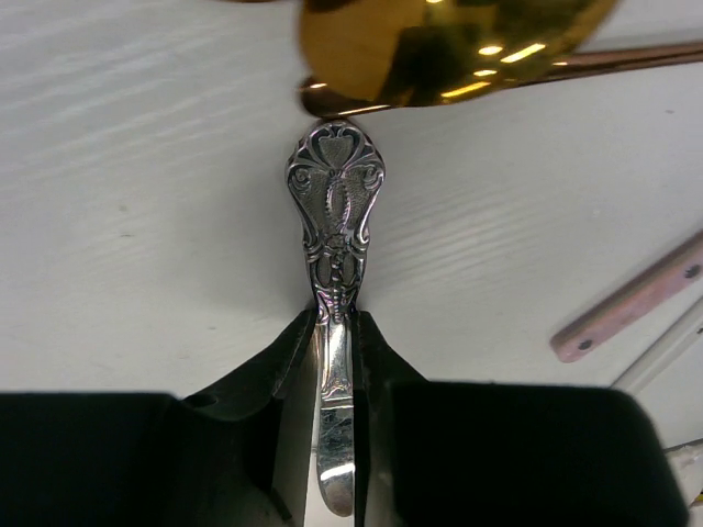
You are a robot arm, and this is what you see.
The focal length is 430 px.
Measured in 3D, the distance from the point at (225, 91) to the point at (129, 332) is 85 mm.
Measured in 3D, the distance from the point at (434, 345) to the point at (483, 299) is 27 mm.
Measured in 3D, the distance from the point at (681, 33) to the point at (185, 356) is 172 mm.
